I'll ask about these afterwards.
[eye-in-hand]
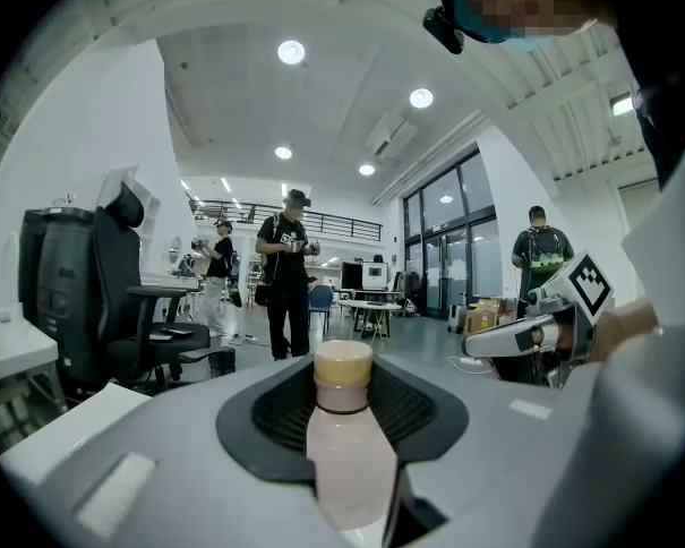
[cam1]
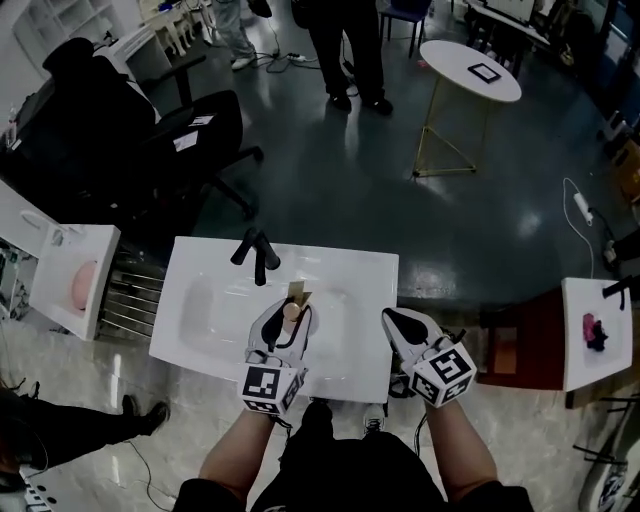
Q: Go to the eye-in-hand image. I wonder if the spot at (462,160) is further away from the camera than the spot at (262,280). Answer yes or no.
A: yes
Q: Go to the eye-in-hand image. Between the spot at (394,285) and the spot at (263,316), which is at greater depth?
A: the spot at (394,285)
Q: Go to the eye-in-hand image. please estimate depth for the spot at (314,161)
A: 5.37 m
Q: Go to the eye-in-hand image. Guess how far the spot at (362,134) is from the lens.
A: 4.37 m
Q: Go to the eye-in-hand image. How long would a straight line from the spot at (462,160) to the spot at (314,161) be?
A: 4.69 m
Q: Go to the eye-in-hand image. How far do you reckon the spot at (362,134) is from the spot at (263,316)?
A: 5.81 m
